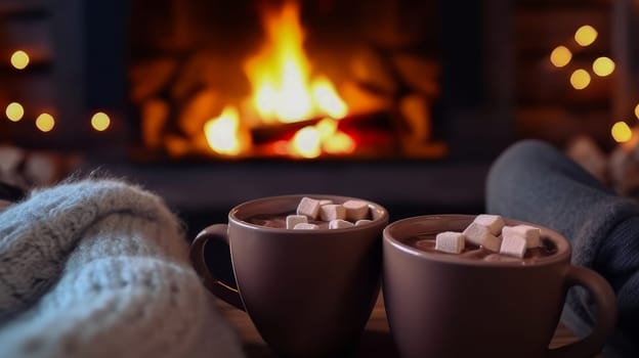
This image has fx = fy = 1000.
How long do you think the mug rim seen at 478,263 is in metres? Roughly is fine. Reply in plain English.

The object referred to as the mug rim seen at 478,263 is roughly 0.09 meters long.

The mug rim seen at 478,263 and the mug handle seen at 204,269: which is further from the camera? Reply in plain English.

Of the mug rim seen at 478,263 and the mug handle seen at 204,269, the more remote from the camera is the mug handle.

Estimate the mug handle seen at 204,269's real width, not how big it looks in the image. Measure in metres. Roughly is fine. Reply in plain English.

The real width of the mug handle seen at 204,269 is roughly 0.02 meters.

